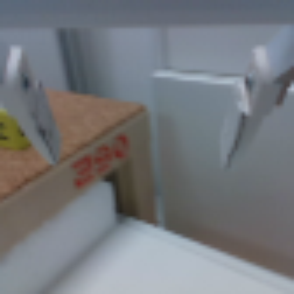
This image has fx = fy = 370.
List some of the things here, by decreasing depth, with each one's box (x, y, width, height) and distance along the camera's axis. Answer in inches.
white panel: [0, 28, 66, 63]; 40.5 in
white panel: [80, 28, 81, 88]; 38.0 in
white panel: [154, 74, 140, 199]; 17.6 in
white panel: [168, 24, 112, 50]; 16.4 in
white panel: [49, 220, 245, 74]; 14.0 in
wooden stool: [0, 91, 154, 165]; 13.7 in
yellow object: [0, 108, 32, 42]; 12.4 in
white foam block: [0, 182, 116, 112]; 12.1 in

